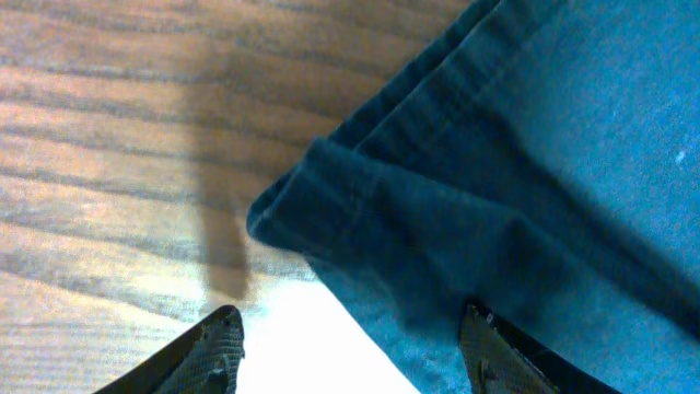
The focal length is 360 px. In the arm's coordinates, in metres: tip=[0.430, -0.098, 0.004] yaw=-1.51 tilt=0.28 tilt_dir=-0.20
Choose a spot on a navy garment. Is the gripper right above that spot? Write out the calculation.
Navy garment: pixel (499, 186)
Going straight down, the gripper lands at: (347, 304)
Error right in the picture ≈ 0.041 m
Error up in the picture ≈ 0.036 m
Picture right, in the arm's axes = (cos(yaw), sin(yaw)) = (cos(-1.51), sin(-1.51)) = (0.061, -0.998)
Picture up, in the arm's axes = (-sin(yaw), cos(yaw)) = (0.998, 0.061)
Move = error right × picture right + error up × picture up = 0.041 × (0.061, -0.998) + 0.036 × (0.998, 0.061) = (0.038, -0.039) m
New position = tip + move = (0.430, -0.098) + (0.038, -0.039) = (0.468, -0.137) m
Distance to move = √(0.038² + (-0.039)²) = 0.054 m
Lined up (within 0.02 m)? 0.054 ≥ 0.02, so no
